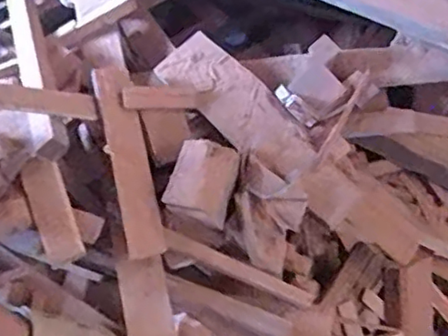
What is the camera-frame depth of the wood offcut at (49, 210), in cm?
89.4
